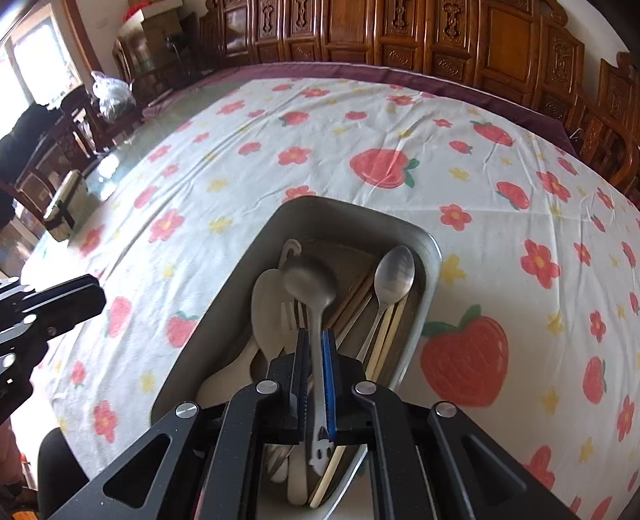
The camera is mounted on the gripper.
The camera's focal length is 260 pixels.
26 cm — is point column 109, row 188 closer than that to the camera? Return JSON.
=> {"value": false}
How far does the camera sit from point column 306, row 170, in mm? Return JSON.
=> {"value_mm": 298}
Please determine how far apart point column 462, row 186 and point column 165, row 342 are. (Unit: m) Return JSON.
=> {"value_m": 0.352}
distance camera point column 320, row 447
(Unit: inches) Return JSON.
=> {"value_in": 5.3}
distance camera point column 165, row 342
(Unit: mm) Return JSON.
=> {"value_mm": 197}
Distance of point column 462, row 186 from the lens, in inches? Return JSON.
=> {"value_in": 10.2}
